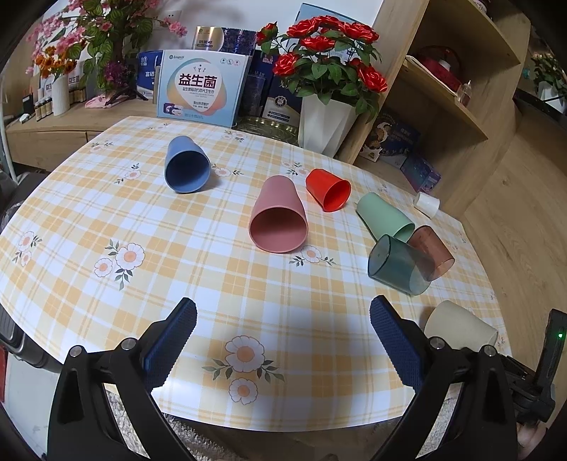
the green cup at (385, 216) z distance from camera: 33.7 cm
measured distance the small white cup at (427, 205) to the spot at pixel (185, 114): 76.7 cm
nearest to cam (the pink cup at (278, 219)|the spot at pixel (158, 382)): The spot at pixel (158, 382)
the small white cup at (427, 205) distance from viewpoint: 51.6 cm
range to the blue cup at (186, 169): 32.3 cm
